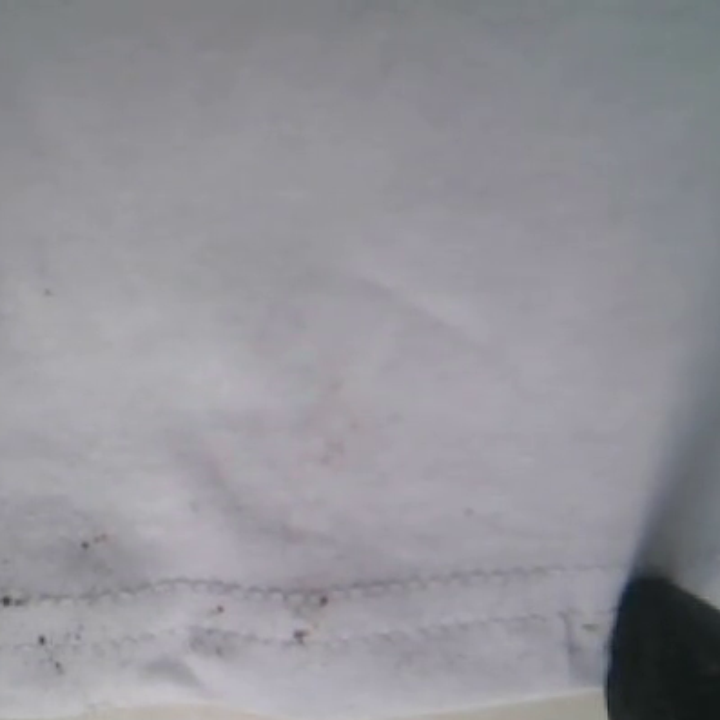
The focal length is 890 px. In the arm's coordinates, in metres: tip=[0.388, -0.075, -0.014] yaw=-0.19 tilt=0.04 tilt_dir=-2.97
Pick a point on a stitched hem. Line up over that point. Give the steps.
Stitched hem: at (260, 628)
Where the gripper would land: (268, 634)
Offset right in the image ≈ 0.000 m
Offset up in the image ≈ 0.001 m
Image right, in the arm's axes = (cos(yaw), sin(yaw)) = (cos(-0.19), sin(-0.19)) = (0.982, -0.189)
Image up, in the arm's axes = (-sin(yaw), cos(yaw)) = (0.189, 0.982)
Move = offset right · image right + offset up · image up = 0.000 · (0.982, -0.189) + 0.001 · (0.189, 0.982) = (0.000, 0.001) m
New position = tip + move = (0.388, -0.075) + (0.000, 0.001) = (0.388, -0.074) m
Length of the move = √(0.000² + 0.001²) = 0.001 m
Already lined up (within 0.02 m)? 0.001 < 0.02, so yes
